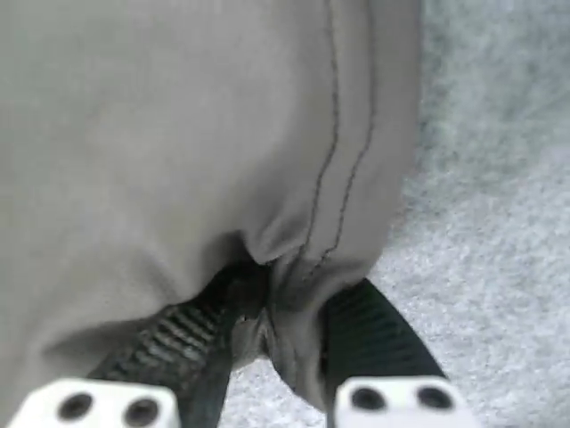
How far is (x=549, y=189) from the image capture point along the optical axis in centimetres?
9.8

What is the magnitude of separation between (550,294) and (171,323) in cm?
10.8

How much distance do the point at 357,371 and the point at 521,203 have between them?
0.191 ft

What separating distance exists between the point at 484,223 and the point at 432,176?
21 mm

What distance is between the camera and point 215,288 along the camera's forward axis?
0.368ft

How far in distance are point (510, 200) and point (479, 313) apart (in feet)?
0.14

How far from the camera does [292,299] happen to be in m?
0.11

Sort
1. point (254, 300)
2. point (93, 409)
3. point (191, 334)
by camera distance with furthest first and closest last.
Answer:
point (254, 300) → point (191, 334) → point (93, 409)

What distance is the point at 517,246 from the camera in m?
0.11

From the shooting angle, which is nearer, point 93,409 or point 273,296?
point 93,409

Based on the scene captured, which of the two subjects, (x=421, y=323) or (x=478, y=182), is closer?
(x=478, y=182)

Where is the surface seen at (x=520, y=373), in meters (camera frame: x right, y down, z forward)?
(0.084, 0.057, 0.142)

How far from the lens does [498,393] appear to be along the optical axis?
0.491 feet

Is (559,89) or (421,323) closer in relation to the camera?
(559,89)

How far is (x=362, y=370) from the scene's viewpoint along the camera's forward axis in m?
0.08

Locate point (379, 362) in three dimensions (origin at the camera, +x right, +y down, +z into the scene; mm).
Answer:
(21, 32, 86)

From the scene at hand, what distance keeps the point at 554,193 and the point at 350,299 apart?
56 millimetres

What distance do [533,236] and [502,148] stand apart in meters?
0.03

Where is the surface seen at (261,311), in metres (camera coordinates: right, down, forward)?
(-0.006, 0.031, 0.122)

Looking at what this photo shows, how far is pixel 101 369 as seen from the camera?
0.08 meters

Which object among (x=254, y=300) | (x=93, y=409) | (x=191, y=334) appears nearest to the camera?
(x=93, y=409)

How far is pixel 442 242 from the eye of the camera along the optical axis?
4.24 inches

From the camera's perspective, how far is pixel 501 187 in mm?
98
